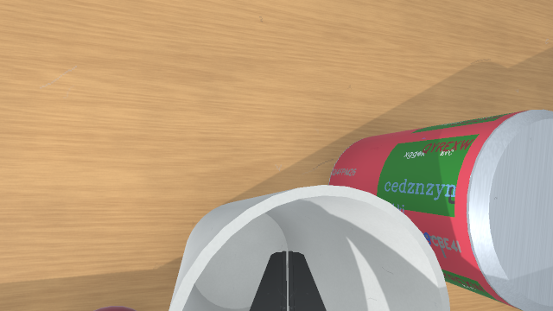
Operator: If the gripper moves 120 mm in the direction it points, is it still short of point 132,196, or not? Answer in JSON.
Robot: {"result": false}
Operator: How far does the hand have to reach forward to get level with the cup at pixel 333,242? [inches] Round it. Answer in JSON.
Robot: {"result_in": 1}
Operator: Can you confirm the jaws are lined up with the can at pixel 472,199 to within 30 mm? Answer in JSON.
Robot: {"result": false}
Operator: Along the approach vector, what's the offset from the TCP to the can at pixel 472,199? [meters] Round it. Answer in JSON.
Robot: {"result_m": 0.01}
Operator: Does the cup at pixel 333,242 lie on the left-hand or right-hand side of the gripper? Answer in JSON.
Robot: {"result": "right"}
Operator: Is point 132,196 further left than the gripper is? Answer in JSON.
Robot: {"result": true}
